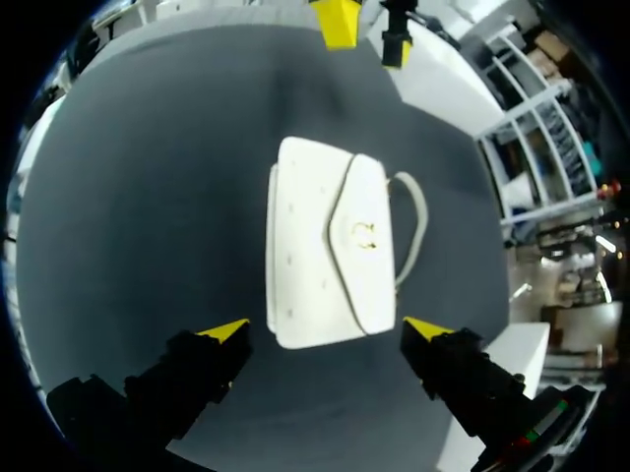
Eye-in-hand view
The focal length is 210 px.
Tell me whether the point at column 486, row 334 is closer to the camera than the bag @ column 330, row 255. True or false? False.
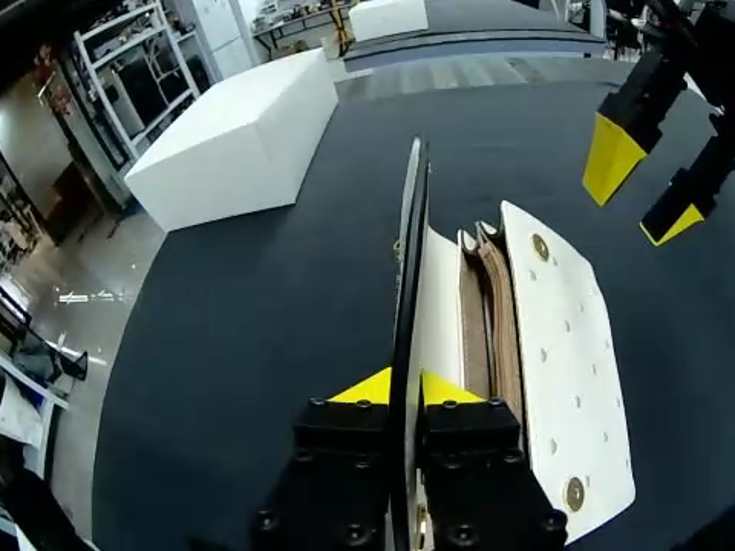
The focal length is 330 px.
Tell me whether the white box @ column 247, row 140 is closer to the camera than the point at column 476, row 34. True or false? True.
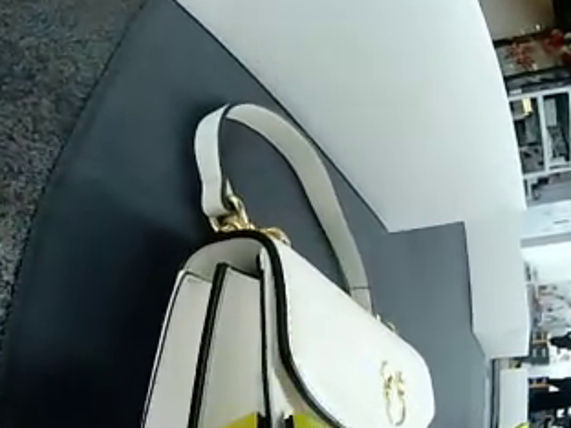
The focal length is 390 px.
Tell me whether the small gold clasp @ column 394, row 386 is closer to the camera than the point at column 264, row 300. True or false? False.
